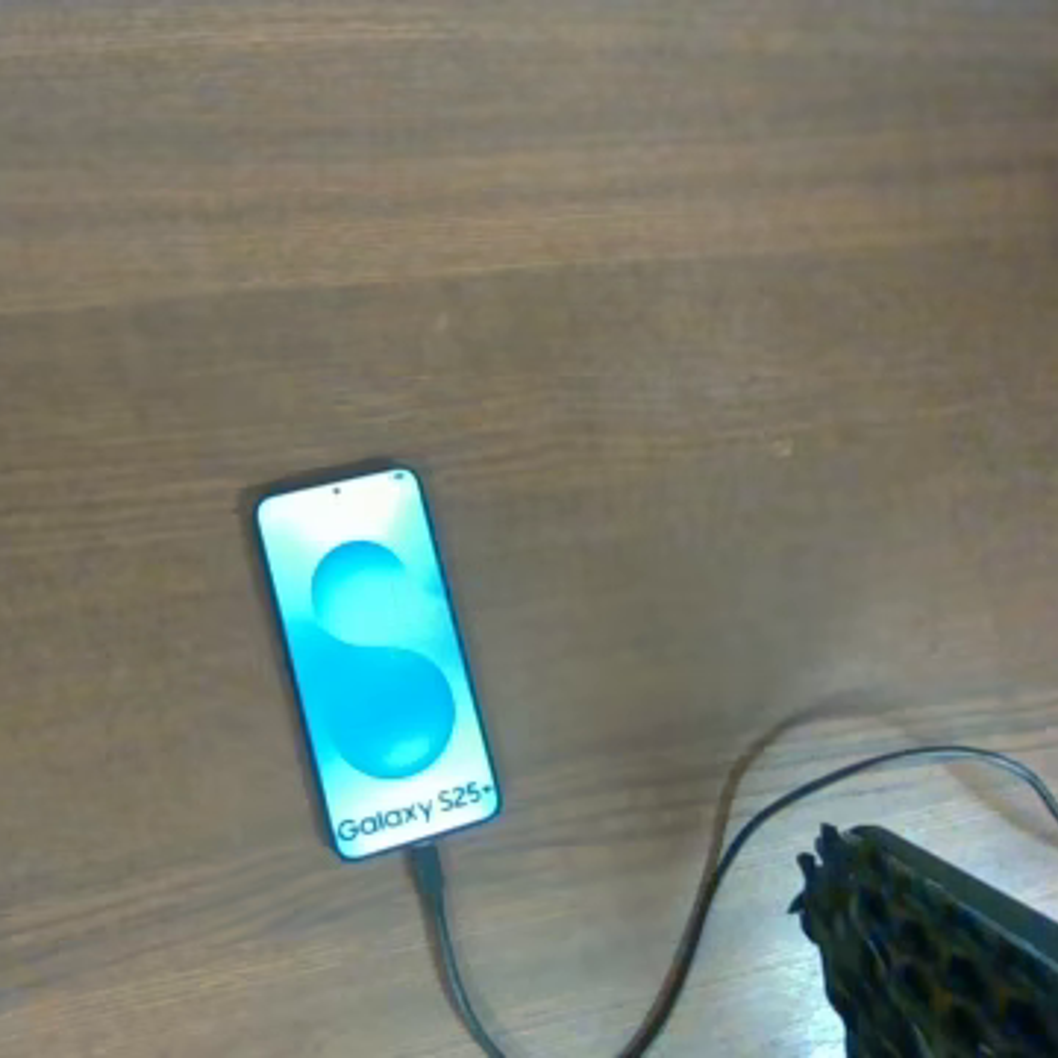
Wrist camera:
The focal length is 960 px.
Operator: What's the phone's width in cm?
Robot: 7.4 centimetres
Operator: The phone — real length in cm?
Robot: Looks like 15.7 centimetres.
